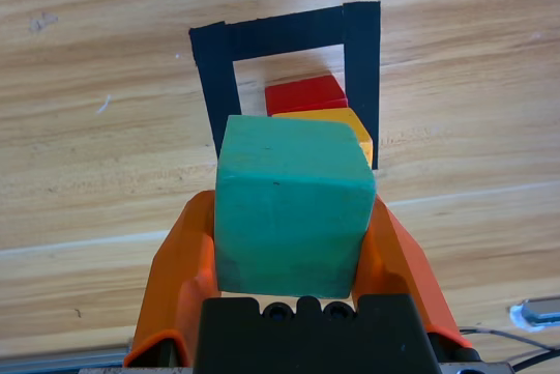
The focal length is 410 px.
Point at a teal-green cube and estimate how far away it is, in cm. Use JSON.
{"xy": [296, 187], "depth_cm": 10.1}
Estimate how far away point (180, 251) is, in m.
0.104
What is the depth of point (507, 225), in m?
0.288
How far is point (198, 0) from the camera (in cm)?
21.1
